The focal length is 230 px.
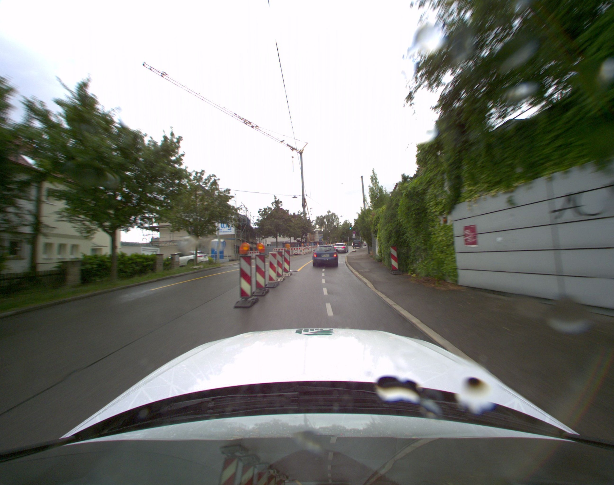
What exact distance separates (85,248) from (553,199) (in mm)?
20233

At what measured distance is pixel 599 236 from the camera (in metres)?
3.69

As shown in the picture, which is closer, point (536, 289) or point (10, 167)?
point (536, 289)

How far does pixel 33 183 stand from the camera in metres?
7.26

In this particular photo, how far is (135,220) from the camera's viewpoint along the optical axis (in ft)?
34.8

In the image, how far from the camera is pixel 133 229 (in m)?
11.7

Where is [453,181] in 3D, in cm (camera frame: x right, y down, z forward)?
(415, -170, 671)

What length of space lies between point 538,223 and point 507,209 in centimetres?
73

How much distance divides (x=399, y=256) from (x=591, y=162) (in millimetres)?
6838

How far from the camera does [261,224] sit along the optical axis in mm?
33442

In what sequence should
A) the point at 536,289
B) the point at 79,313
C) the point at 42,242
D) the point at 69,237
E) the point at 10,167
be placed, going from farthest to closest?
the point at 69,237 > the point at 42,242 > the point at 10,167 > the point at 79,313 > the point at 536,289

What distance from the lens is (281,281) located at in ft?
31.4

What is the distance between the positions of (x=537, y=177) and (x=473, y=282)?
2.89 m

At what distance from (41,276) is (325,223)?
6805 cm

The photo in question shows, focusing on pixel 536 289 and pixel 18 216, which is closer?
pixel 536 289

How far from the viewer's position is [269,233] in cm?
3413

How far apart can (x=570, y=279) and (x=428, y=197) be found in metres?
4.59

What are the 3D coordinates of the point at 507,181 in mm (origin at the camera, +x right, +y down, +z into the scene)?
(4406, -1325, 5165)

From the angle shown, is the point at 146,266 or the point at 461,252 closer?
the point at 461,252

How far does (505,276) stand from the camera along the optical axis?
17.5ft

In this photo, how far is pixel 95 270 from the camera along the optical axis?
12408 mm

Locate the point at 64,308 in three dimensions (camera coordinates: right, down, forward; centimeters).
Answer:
(-655, 178, 611)

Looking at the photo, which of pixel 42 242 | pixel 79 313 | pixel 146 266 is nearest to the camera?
pixel 79 313
